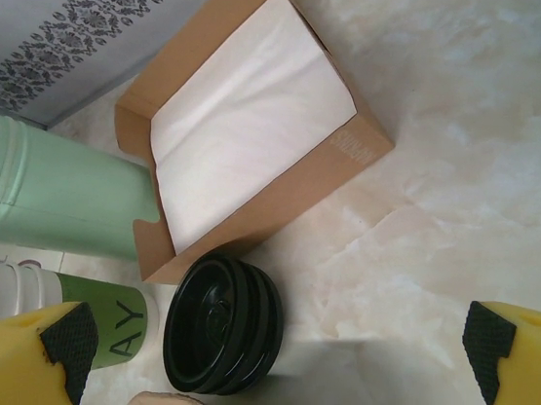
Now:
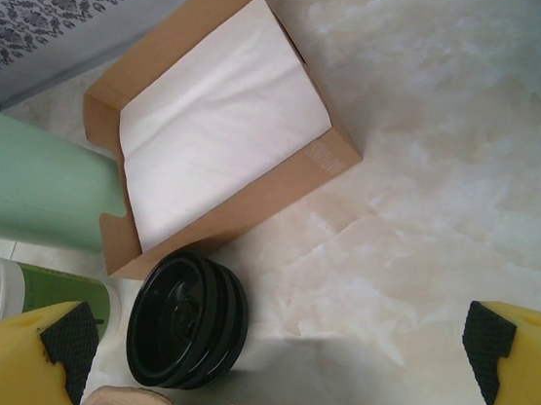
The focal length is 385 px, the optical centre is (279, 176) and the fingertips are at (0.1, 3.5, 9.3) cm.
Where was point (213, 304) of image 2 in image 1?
[244, 306]
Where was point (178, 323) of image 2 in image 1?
[213, 327]
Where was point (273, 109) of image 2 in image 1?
[297, 102]
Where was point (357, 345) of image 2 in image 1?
[400, 346]
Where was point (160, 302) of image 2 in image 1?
[195, 306]
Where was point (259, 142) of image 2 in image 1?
[284, 137]
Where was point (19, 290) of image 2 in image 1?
[57, 299]
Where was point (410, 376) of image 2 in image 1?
[461, 379]
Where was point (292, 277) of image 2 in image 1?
[327, 276]
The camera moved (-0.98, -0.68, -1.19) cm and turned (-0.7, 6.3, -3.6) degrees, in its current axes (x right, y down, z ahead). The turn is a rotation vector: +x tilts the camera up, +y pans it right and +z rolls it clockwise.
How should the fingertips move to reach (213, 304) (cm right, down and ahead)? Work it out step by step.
Match in image 1: (244, 306)
Lens distortion: small
Corrected for the turn = (244, 306) rotated by (0.7, -6.3, 3.6) degrees = (193, 299)
Parallax in x = 193 - 213 = -20 px
Pixels from centre = 193 - 279 = -86 px
Depth = (focal length * move right - pixels from centre * move ahead) / parallax = (385 * (-0.98) - (-86) * (-1.19)) / (-20) = (-377.3 - 102.34) / (-20) = -479.64 / (-20) = 24.0 cm
Right of the camera = (x - centre x) * depth / focal length = (213 - 279) * 24.0 / 385 = -4.1 cm
Down from the camera = (y - centre y) * depth / focal length = (304 - 176) * 24.0 / 385 = 8.0 cm
From the fingertips = (right, down, depth) - fingertips = (-4.1, 8.0, 24.0) - (0.1, 3.5, 9.3) = (-4.2, 4.5, 14.7) cm
Would the fingertips close on that exact spot? no
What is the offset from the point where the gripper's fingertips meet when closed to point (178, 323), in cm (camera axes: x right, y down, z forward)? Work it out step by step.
Match in image 1: (213, 327)
Lens distortion: small
Corrected for the turn = (213, 327) rotated by (0.7, -6.3, 3.6) degrees = (159, 320)
Parallax in x = 159 - 178 = -19 px
Pixels from centre = 159 - 279 = -120 px
Depth = (focal length * move right - pixels from centre * move ahead) / parallax = (385 * (-0.98) - (-120) * (-1.19)) / (-19) = (-377.3 - 142.8) / (-19) = -520.1 / (-19) = 27.4 cm
Right of the camera = (x - centre x) * depth / focal length = (178 - 279) * 27.4 / 385 = -7.2 cm
Down from the camera = (y - centre y) * depth / focal length = (323 - 176) * 27.4 / 385 = 10.5 cm
From the fingertips = (right, down, depth) - fingertips = (-7.2, 10.5, 27.4) - (0.1, 3.5, 9.3) = (-7.3, 7.0, 18.1) cm
Would the fingertips close on that exact spot? no
